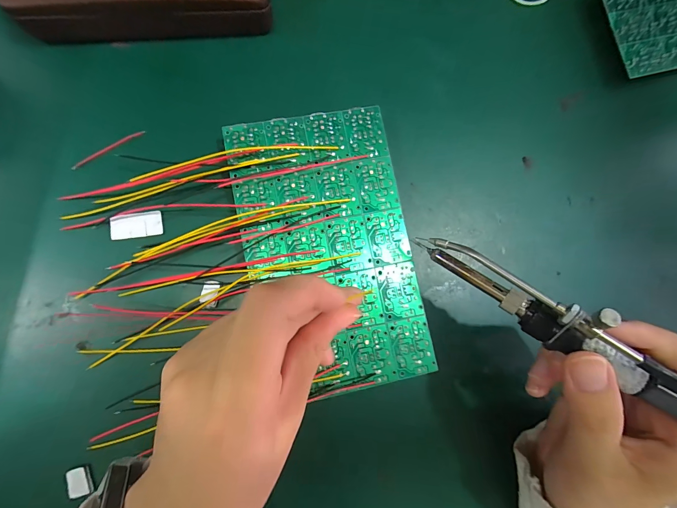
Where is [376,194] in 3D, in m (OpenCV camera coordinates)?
(0.024, -0.038, 0.199)

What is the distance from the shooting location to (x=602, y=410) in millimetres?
130

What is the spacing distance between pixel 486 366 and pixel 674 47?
278 mm

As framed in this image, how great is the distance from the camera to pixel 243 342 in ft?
0.331

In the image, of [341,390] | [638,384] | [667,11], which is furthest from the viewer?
[667,11]

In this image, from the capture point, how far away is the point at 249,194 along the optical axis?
191 mm

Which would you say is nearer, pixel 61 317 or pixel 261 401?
pixel 261 401

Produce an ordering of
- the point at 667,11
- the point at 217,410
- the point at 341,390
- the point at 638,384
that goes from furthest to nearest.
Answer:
the point at 667,11 → the point at 341,390 → the point at 638,384 → the point at 217,410

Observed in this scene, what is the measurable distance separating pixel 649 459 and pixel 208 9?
0.325m

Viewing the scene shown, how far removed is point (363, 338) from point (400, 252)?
5.9 centimetres

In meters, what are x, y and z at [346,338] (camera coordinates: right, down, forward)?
(0.005, 0.052, 0.189)

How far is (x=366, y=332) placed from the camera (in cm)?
19.0

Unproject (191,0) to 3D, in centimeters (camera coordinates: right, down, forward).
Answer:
(-8.6, -14.9, 18.1)

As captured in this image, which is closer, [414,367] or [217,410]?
[217,410]

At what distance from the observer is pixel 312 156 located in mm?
198

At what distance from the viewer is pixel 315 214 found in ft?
0.638

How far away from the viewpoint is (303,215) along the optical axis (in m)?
0.193

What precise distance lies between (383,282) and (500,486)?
0.514 feet

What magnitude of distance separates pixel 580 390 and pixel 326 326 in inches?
4.47

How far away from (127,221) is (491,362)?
254mm

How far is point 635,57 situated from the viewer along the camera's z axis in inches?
8.95

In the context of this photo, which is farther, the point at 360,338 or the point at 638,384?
the point at 360,338

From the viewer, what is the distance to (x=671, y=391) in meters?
0.124
